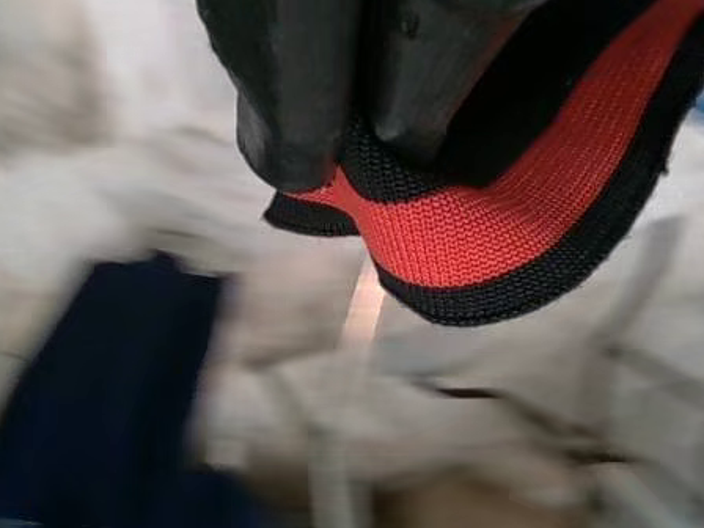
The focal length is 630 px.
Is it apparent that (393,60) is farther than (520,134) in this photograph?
No

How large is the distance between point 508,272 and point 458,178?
0.015m

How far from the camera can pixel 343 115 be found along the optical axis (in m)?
0.075

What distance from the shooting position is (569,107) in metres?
0.091

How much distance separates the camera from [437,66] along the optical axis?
66 millimetres

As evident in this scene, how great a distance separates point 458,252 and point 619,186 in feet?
0.082

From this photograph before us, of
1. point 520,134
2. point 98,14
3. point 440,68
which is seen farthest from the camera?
point 98,14

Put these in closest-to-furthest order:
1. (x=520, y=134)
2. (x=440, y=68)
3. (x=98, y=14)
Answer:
(x=440, y=68) → (x=520, y=134) → (x=98, y=14)

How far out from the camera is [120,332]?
832mm

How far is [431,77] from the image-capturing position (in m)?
0.067

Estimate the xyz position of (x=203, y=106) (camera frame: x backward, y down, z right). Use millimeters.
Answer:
(-890, -233, -219)

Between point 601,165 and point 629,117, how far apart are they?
0.010 m

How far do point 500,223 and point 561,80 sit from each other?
2.5 cm

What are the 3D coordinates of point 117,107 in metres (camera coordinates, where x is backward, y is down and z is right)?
(-0.884, -0.231, -0.348)

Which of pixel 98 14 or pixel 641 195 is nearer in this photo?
pixel 641 195

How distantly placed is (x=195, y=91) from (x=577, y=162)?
86.0cm

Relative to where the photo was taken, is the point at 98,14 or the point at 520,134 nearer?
the point at 520,134

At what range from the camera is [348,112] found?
7.7cm

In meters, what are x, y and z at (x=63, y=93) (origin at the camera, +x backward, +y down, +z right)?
(-0.863, -0.249, -0.421)

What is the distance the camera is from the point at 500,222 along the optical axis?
0.085m

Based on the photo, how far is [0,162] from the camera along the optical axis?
3.081 ft

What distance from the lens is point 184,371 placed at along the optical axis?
0.807 meters
